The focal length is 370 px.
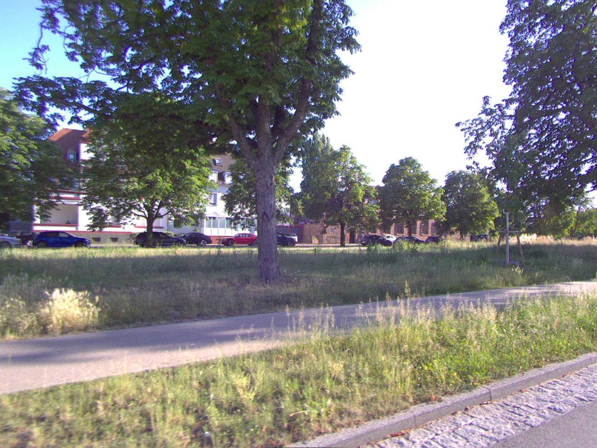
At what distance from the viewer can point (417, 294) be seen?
774cm

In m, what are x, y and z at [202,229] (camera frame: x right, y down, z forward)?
(-11.87, 0.61, 45.86)

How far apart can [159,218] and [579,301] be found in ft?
147

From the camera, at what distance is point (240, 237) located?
142 ft

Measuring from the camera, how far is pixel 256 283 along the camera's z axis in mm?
7780

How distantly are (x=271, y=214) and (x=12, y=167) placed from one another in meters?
23.9

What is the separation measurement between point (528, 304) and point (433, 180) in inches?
1610

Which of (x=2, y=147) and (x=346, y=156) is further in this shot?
(x=346, y=156)

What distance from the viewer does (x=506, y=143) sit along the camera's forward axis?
14181 millimetres

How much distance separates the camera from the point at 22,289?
6007 millimetres

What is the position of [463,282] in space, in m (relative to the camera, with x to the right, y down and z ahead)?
(4.26, 1.45, 9.37)

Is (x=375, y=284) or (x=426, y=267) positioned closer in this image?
(x=375, y=284)

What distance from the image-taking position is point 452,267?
10.9 meters

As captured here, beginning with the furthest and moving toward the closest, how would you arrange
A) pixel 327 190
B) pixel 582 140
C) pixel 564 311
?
pixel 327 190 > pixel 582 140 > pixel 564 311

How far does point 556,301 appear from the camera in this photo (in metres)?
6.58

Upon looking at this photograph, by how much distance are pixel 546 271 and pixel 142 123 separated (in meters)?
12.7

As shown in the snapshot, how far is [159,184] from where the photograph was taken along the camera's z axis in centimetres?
2720

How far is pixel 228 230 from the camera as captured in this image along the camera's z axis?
156ft

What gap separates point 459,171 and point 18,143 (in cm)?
4812

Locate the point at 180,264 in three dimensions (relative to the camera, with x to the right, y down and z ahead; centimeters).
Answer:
(-346, 116, 1088)

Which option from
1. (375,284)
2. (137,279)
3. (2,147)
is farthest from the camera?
(2,147)

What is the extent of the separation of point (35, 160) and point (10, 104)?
69.0 feet

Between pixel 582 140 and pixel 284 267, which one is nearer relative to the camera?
pixel 284 267
